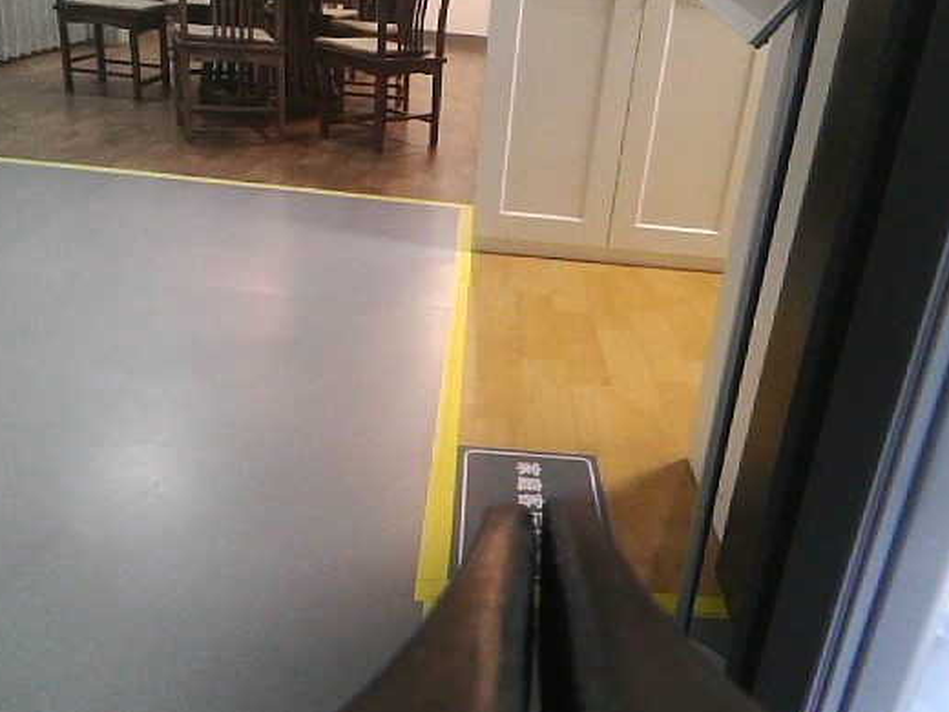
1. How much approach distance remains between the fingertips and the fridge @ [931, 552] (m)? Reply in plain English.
The remaining forward travel before the fingers are even with the fridge @ [931, 552] is 0.305 m.
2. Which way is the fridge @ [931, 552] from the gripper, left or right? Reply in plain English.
Compared with the jaws, the fridge @ [931, 552] is off to the right.
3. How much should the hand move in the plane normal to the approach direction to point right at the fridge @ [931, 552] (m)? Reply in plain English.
The in-plane displacement from the gripper axis to the fridge @ [931, 552] amounts to 0.217 m right and 0.205 m down.
